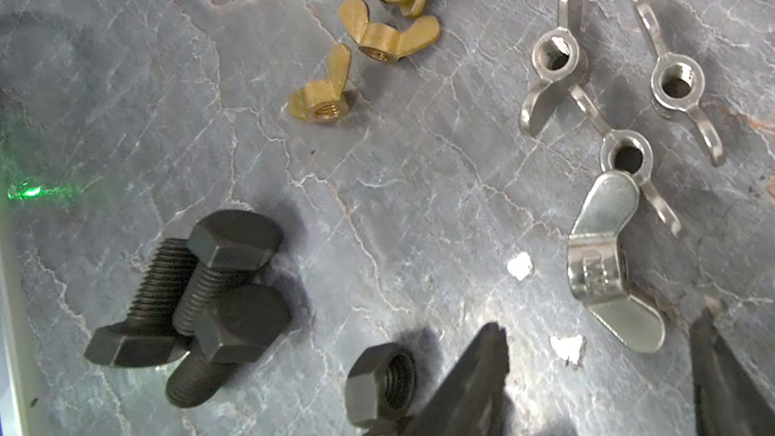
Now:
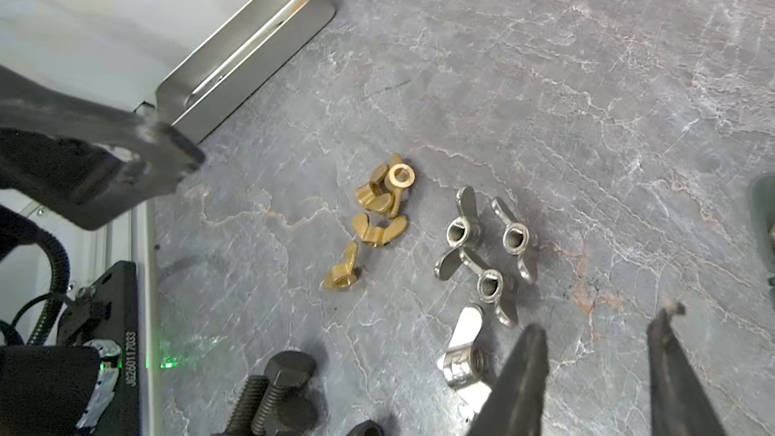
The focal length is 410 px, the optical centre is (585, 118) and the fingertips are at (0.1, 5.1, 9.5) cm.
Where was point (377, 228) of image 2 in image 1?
[386, 29]
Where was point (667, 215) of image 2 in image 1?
out of view
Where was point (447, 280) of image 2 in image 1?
[526, 135]
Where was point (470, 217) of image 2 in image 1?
[575, 34]
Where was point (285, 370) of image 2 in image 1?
[228, 246]
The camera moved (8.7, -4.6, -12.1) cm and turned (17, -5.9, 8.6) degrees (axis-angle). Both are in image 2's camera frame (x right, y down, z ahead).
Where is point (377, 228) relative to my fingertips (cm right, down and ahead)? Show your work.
In image 1: (386, 29)
Lens distortion: small
Corrected for the turn = (386, 29) rotated by (-17, 5.9, -8.6) degrees = (436, 179)
Shift in x = 436 − 377 = 59 px
Pixels from centre = 436 − 585 = -149 px
Depth = (focal length × move right − pixels from centre × move ahead) ÷ shift = (410 × 8.7 − (-149) × (-12.1)) ÷ 59 = (3567 − 1802.9) ÷ 59 = 1764.1 ÷ 59 = 29.9 cm
Right of the camera ≈ -15.2 cm
Down from the camera ≈ 7.5 cm
From the fingertips = (right, down, depth) − fingertips = (-15.2, 7.5, 29.9) − (0.1, 5.1, 9.5) = (-15.3, 2.4, 20.4) cm
Would the fingertips close on that exact spot? no
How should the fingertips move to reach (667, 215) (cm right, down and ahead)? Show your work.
In image 1: out of view, so can't triangulate
Depth by eye ≈ 24.1 cm
Right of the camera ≈ 4.8 cm
Down from the camera ≈ 5.3 cm
From the fingertips = (right, down, depth) − fingertips = (4.8, 5.3, 24.1) − (0.1, 5.1, 9.5) = (4.7, 0.2, 14.6) cm
Would the fingertips close on that exact spot? no
